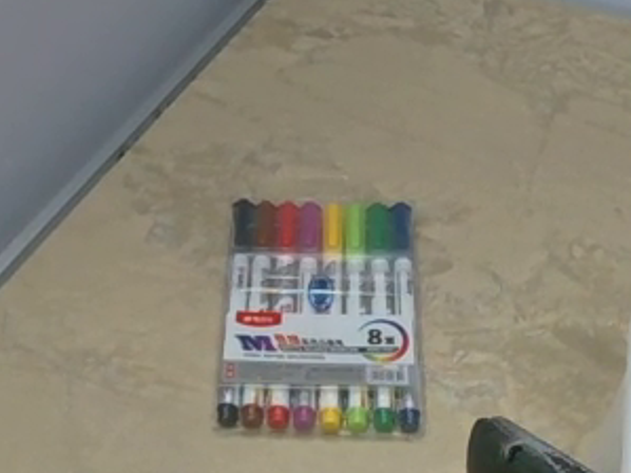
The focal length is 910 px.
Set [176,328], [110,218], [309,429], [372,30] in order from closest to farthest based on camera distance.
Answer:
[309,429]
[176,328]
[110,218]
[372,30]

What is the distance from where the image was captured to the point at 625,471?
33.1 centimetres

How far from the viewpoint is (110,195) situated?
0.53 metres

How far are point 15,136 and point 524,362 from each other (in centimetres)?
31.8

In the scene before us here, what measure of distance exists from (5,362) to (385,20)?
36.1 centimetres

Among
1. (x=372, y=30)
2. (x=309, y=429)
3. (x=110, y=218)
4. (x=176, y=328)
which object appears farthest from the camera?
(x=372, y=30)

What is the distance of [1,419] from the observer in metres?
0.43

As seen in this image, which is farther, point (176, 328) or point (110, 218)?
point (110, 218)

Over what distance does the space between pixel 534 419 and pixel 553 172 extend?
0.17 meters

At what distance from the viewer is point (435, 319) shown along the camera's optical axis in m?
0.47

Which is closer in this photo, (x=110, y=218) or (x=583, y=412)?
(x=583, y=412)

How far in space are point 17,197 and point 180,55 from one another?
18.8 cm

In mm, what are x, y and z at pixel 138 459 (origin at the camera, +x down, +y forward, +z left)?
(104, 415, 83)

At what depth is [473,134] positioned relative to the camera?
570 mm

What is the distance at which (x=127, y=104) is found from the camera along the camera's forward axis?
0.63 m

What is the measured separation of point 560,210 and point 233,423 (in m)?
0.23

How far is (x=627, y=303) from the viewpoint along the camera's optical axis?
18.84 inches

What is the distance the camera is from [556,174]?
546mm

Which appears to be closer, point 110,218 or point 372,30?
point 110,218

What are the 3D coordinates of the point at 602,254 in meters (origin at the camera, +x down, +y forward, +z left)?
(0.010, 0.502, -0.154)

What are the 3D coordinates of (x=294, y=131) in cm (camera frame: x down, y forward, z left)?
(-6.4, 57.1, 1.5)

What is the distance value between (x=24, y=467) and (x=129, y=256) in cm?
13.6

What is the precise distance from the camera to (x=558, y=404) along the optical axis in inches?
17.16
